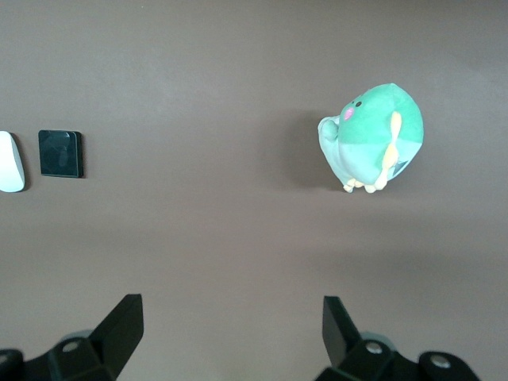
Query: Teleop here, how wide is the green plush dinosaur seen at [369, 143] so I can set the jaws (cm)?
Result: 10.7 centimeters
Query: Depth to the white mouse seen at [11, 168], please. Measure in cm.
Result: 56.2 centimeters
Query: From the camera, how far is the green plush dinosaur seen at [369, 143] (cm)?
Result: 36.7 centimeters
Query: Distance between the green plush dinosaur seen at [369, 143] and the white mouse seen at [11, 168] please
Measure in cm.
Result: 61.9 centimeters
